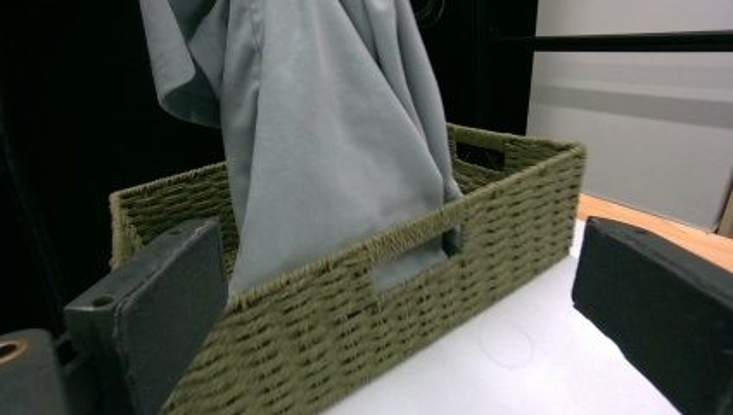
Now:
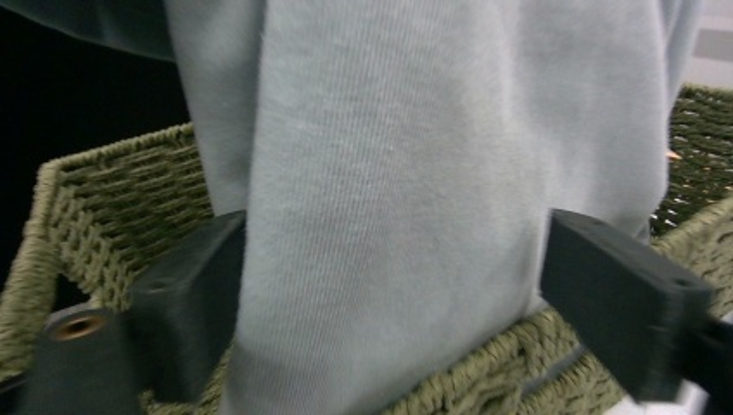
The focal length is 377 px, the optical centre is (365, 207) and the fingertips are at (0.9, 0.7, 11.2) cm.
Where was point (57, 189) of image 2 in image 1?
[121, 207]
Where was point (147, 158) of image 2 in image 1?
[174, 190]
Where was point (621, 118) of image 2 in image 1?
[399, 145]
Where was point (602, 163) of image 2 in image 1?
[400, 165]
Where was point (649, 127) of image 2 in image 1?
[415, 149]
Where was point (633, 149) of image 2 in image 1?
[412, 158]
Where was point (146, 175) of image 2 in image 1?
[172, 201]
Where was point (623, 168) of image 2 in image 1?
[412, 167]
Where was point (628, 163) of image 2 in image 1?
[413, 165]
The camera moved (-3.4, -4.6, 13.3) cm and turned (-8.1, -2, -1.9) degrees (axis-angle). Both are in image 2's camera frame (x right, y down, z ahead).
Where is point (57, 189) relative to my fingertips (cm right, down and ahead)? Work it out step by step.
Same point in image 1: (121, 207)
Lens distortion: small
With the camera's turn undone = (121, 207) rotated by (8.1, 2, 1.9) degrees = (138, 146)
Parallax in x = 138 - 57 = 81 px
Pixels from centre = 138 - 365 = -227 px
Depth = (focal length * move right - pixels from centre * move ahead) / parallax = (377 * (-3.4) - (-227) * 13.3) / 81 = (-1281.8 - (-3019.1)) / 81 = 1737.3 / 81 = 21.4 cm
Right of the camera ≈ -17.7 cm
Down from the camera ≈ -1.0 cm
From the fingertips = (right, down, depth) - fingertips = (-17.7, -1.0, 21.4) - (0.9, 0.7, 11.2) = (-18.6, -1.7, 10.2) cm
Is that point where the fingertips would close? no
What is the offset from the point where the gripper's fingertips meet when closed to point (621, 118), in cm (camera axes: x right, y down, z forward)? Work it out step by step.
Same point in image 1: (399, 145)
Lens distortion: small
With the camera's turn undone = (399, 145) rotated by (8.1, 2, 1.9) degrees = (417, 90)
Parallax in x = 417 - 621 = -204 px
Pixels from centre = 417 - 365 = 52 px
Depth = (focal length * move right - pixels from centre * move ahead) / parallax = (377 * (-3.4) - 52 * 13.3) / (-204) = (-1281.8 - 691.6) / (-204) = -1973.4 / (-204) = 9.7 cm
Right of the camera = (x - centre x) * depth / focal length = (621 - 365) * 9.7 / 377 = 6.6 cm
Down from the camera = (y - centre y) * depth / focal length = (118 - 207) * 9.7 / 377 = -2.3 cm
From the fingertips = (right, down, depth) - fingertips = (6.6, -2.3, 9.7) - (0.9, 0.7, 11.2) = (5.7, -3.0, -1.5) cm
Is that point where the fingertips would close? no
